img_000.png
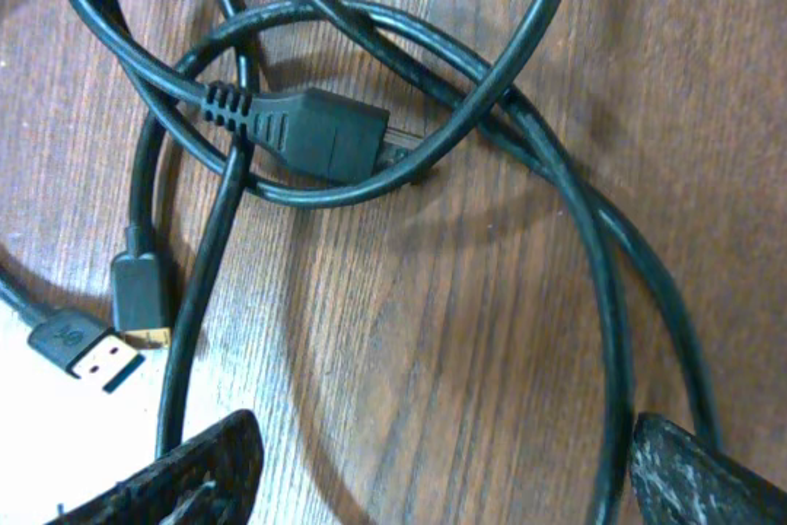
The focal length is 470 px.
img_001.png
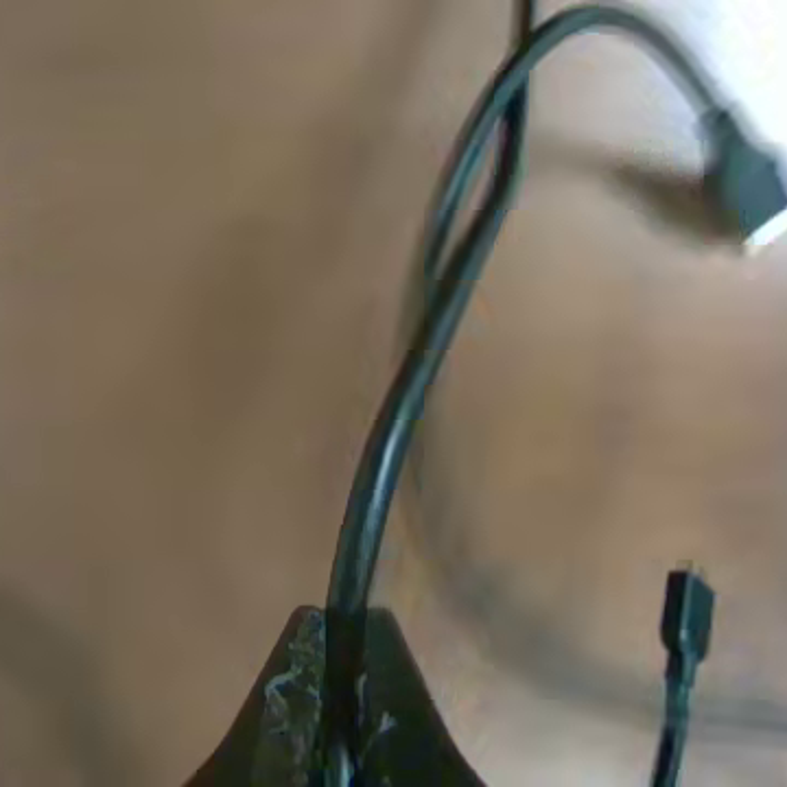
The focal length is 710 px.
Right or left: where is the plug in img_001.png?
right
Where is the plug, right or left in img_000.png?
left
